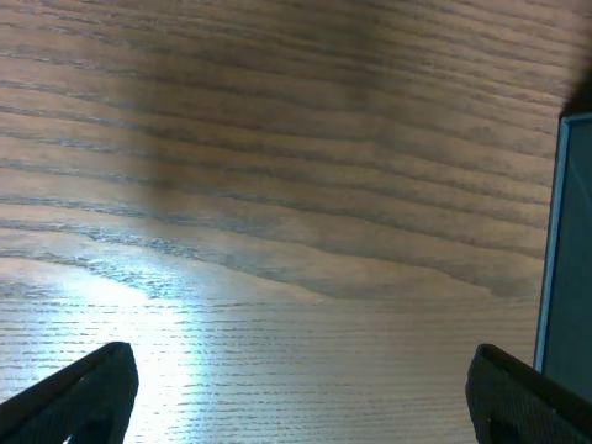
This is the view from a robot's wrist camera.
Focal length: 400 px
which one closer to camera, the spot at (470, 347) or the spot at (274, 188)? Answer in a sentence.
Measured from the camera, the closer of the spot at (470, 347) and the spot at (274, 188) is the spot at (274, 188).
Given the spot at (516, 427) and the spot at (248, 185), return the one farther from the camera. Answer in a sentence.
Between the spot at (516, 427) and the spot at (248, 185), the object deeper in the scene is the spot at (248, 185).
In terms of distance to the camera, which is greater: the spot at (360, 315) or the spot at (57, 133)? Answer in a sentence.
In this photo, of the spot at (360, 315) and the spot at (57, 133), the more distant one is the spot at (360, 315).
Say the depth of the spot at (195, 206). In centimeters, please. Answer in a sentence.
Looking through the camera, the spot at (195, 206) is about 16.1 cm away.
